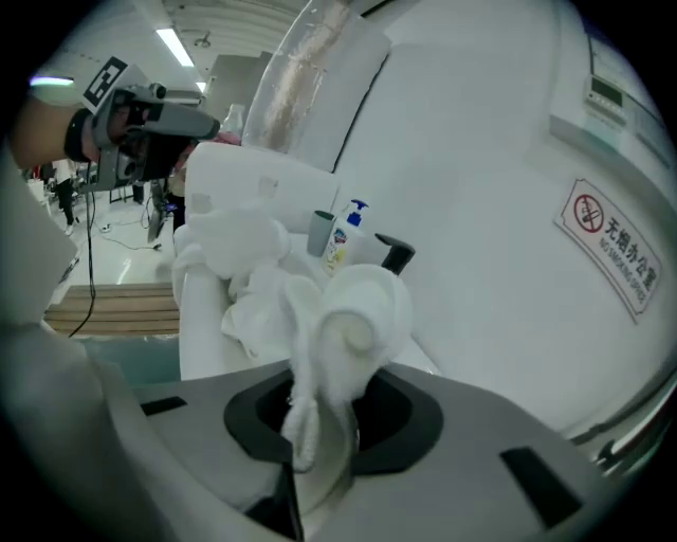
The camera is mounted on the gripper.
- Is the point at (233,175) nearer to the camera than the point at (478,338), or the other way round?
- the point at (478,338)
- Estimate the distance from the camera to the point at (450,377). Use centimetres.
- approximately 28.6 centimeters
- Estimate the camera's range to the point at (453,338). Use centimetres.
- approximately 29.1 centimeters
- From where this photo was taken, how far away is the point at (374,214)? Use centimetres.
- approximately 45.3 centimeters
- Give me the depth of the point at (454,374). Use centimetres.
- approximately 28.0 centimeters
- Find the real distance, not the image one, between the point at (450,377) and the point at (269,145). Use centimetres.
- approximately 84.1 centimeters
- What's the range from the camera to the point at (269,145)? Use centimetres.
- approximately 42.3 centimeters
